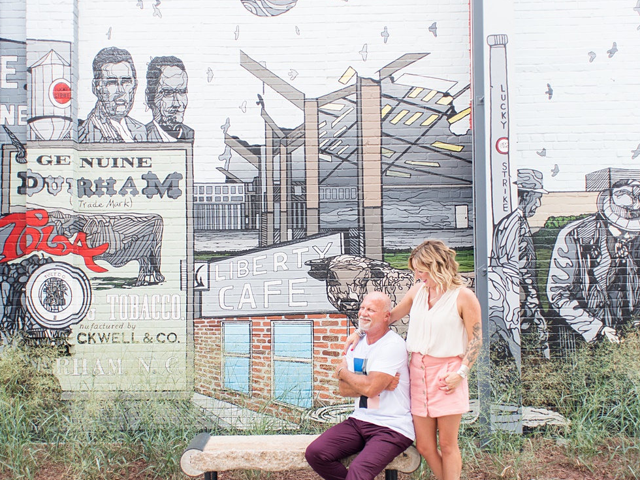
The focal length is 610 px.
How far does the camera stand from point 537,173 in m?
6.12

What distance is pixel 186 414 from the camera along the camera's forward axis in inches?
181

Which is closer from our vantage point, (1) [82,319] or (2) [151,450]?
(2) [151,450]

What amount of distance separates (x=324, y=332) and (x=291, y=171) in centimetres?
163

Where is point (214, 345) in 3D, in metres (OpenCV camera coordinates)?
(-1.04, 1.04, 5.92)

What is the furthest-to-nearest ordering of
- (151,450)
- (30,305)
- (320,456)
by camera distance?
(30,305), (151,450), (320,456)

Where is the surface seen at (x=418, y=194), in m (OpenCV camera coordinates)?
(0.96, -0.44, 6.10)

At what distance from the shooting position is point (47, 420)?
4.56 meters

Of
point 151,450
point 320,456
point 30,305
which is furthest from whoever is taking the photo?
point 30,305

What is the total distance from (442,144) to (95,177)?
3.44 meters

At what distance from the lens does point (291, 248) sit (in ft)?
19.9

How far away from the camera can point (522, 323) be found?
235 inches

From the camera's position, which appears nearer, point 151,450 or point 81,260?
point 151,450

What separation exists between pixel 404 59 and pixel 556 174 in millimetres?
1868

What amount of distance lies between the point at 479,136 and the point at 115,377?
12.8ft

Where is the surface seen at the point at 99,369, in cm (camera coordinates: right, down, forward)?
(-212, 124, 573)

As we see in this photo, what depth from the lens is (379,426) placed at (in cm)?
353

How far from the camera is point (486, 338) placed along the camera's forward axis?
5224 mm

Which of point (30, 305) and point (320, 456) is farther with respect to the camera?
point (30, 305)

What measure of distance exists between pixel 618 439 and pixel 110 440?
12.7 ft

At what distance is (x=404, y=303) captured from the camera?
3.93 m

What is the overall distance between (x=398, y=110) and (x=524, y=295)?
219cm

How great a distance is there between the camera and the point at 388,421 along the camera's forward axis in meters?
3.54
